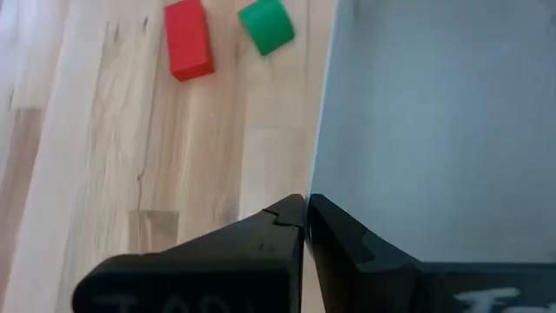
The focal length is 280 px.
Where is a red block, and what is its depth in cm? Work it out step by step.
Pixel: (184, 14)
Endpoints: (166, 43), (208, 36)
Span in the image = sqrt((208 - 166)^2 + (43 - 36)^2) = 43 px
Real span: about 3.2 cm
Distance from the camera = focal length * real span / span in the image = 280 * 3.2 / 43 = 20.8 cm
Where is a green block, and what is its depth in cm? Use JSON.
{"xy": [263, 16], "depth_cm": 20.2}
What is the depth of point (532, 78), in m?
0.172
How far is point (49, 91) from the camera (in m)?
0.243
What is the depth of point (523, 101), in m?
0.170
